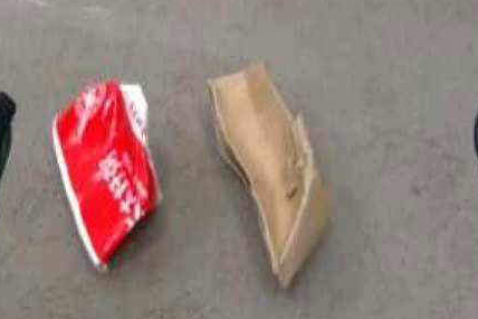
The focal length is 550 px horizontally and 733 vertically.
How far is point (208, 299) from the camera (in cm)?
47.8
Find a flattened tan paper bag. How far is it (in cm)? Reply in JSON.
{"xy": [276, 175], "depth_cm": 52.2}
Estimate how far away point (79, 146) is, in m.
0.54
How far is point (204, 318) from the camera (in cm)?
46.6
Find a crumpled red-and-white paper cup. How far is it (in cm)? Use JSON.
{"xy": [106, 170], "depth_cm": 51.5}
